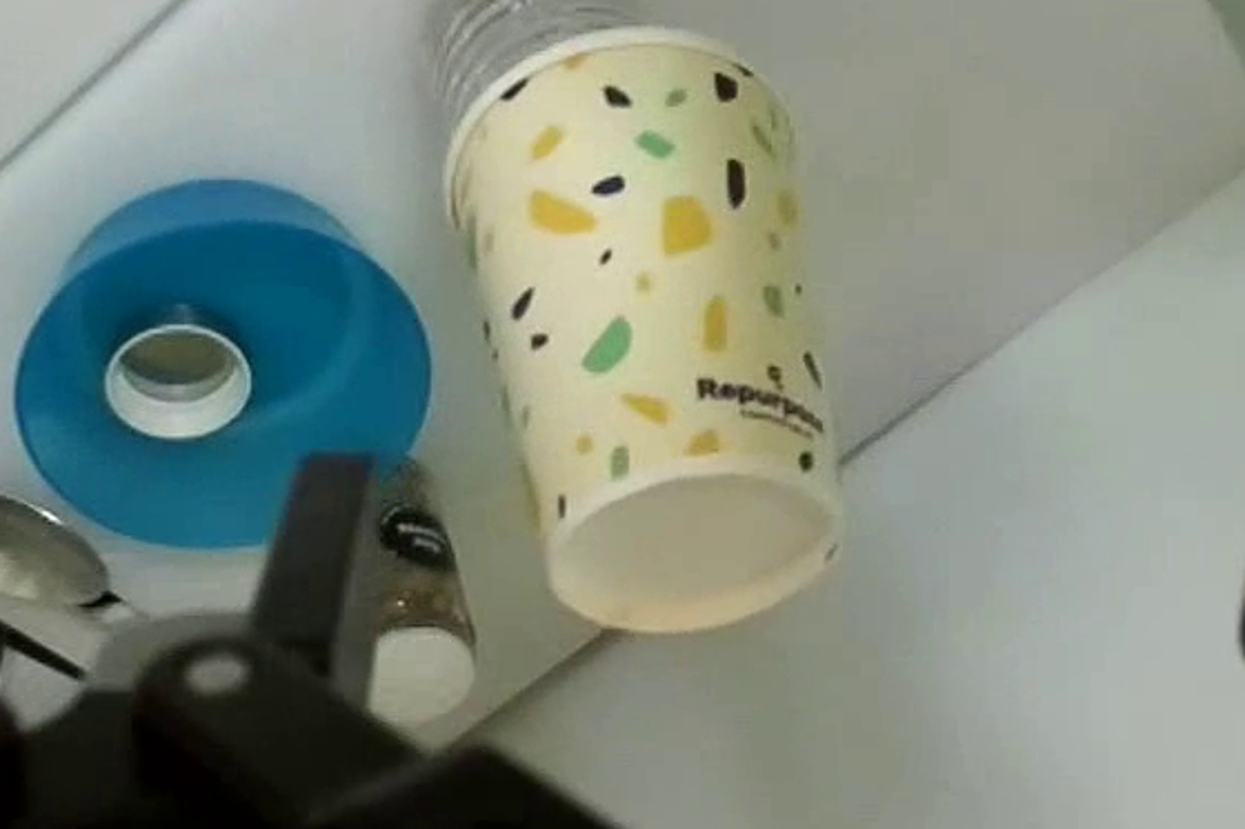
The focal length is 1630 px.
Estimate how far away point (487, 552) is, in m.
0.616
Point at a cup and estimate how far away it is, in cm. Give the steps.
Position in the image: (656, 310)
Opposite edges: (602, 29), (682, 631)
Size in pixels = √((682 - 602)² + (631 - 29)²) = 607 px
Real size ≈ 13.5 cm
Depth = focal length × real size / size in pixels = 1630 × 13.5 / 607 = 36.3 cm
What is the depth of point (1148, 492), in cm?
54.8
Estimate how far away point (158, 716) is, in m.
0.110
